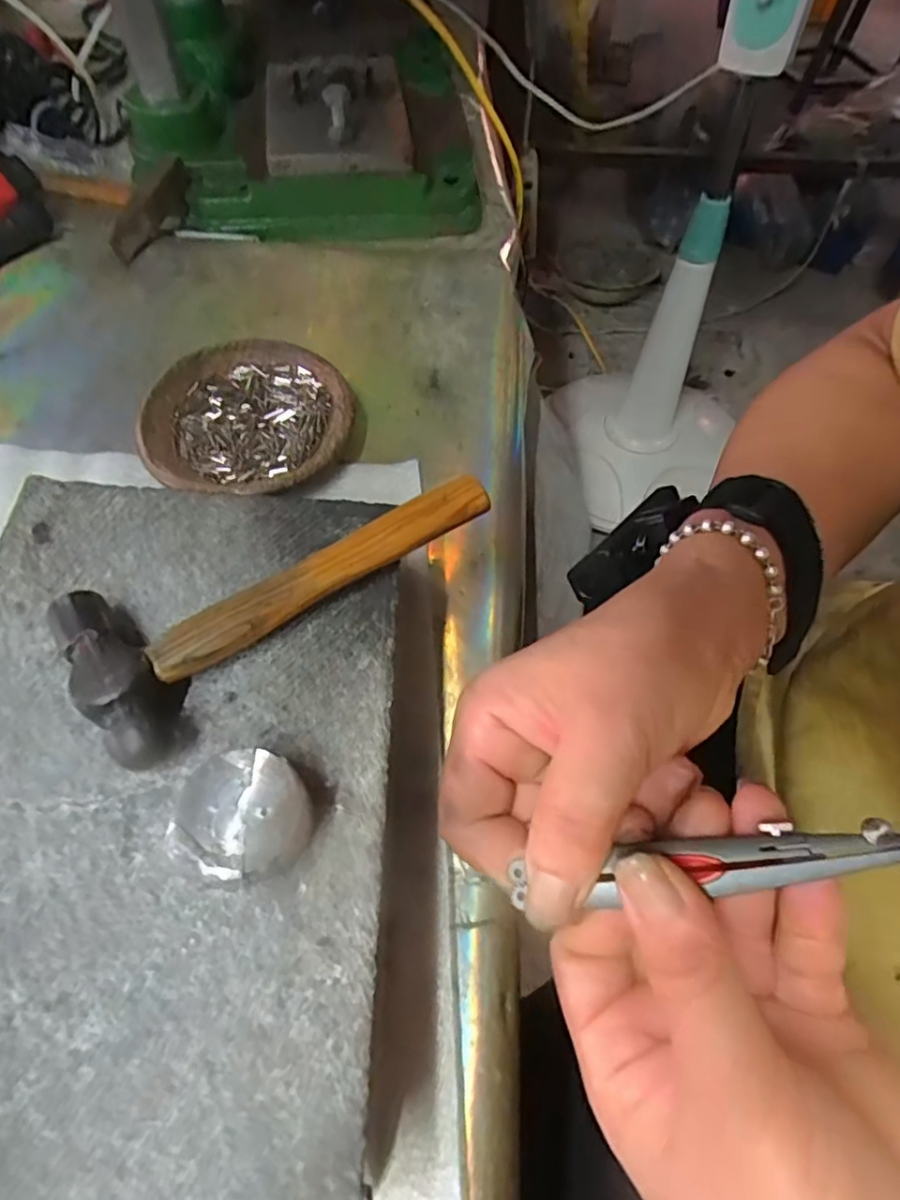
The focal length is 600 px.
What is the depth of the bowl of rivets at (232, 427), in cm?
33.2
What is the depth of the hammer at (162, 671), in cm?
21.7
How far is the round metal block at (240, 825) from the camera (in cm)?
17.5
